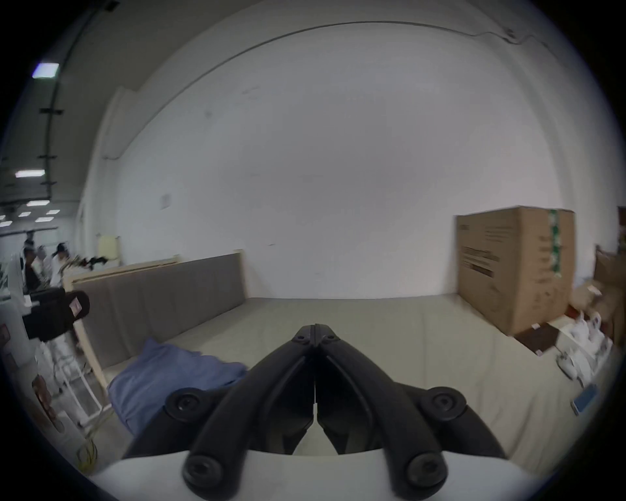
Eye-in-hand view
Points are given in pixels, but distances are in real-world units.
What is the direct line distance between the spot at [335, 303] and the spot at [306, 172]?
Approx. 88.6 cm
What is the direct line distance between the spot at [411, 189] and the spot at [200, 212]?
Approx. 177.9 cm
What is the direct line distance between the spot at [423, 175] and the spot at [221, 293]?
Approx. 144.1 cm
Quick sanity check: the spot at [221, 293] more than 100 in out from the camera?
No
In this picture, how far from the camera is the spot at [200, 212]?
Approx. 154.8 cm
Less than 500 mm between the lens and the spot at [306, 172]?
No
